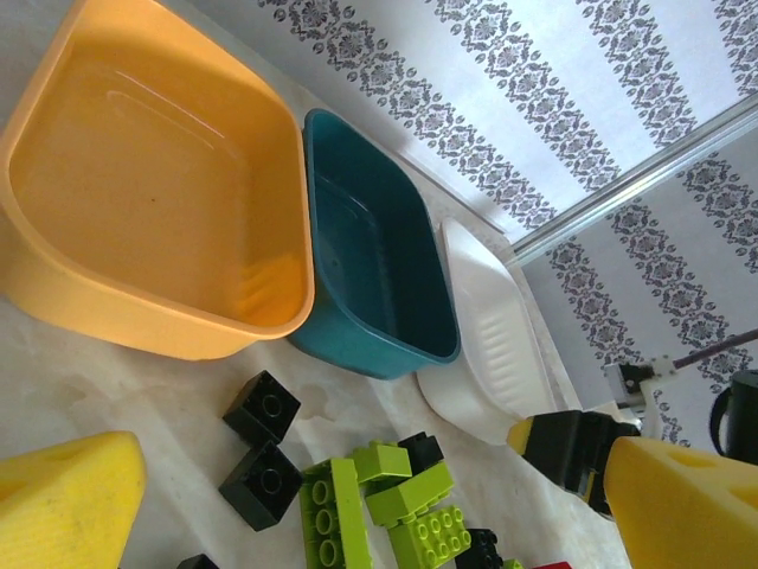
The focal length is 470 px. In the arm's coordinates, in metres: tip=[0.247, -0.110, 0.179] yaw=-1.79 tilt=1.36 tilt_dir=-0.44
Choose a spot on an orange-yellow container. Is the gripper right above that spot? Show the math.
Orange-yellow container: at (154, 196)
Where the gripper would land: below the picture
Offset right in the picture ≈ -0.047 m
Offset up in the picture ≈ 0.223 m
Picture right, in the arm's axes = (cos(yaw), sin(yaw)) = (cos(-1.79), sin(-1.79)) = (-0.217, -0.976)
Picture up, in the arm's axes = (-sin(yaw), cos(yaw)) = (0.976, -0.217)
Move = offset right × picture right + offset up × picture up = -0.047 × (-0.217, -0.976) + 0.223 × (0.976, -0.217) = (0.228, -0.003) m
Target = tip + move = (0.247, -0.110) + (0.228, -0.003) = (0.475, -0.113) m
Length of the move = √(0.228² + (-0.003)²) = 0.228 m
Lined up (within 0.02 m)? 0.228 ≥ 0.02, so no
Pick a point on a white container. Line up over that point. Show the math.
White container: at (471, 400)
Where the gripper would land: below the picture
Offset right in the picture ≈ 0.239 m
Offset up in the picture ≈ 0.180 m
Picture right, in the arm's axes = (cos(yaw), sin(yaw)) = (cos(-1.79), sin(-1.79)) = (-0.217, -0.976)
Picture up, in the arm's axes = (-sin(yaw), cos(yaw)) = (0.976, -0.217)
Move = offset right × picture right + offset up × picture up = 0.239 × (-0.217, -0.976) + 0.180 × (0.976, -0.217) = (0.124, -0.272) m
Target = tip + move = (0.247, -0.110) + (0.124, -0.272) = (0.371, -0.382) m
Length of the move = √(0.124² + (-0.272)²) = 0.299 m
Lined up to begin with (within 0.02 m)? 0.299 ≥ 0.02, so no
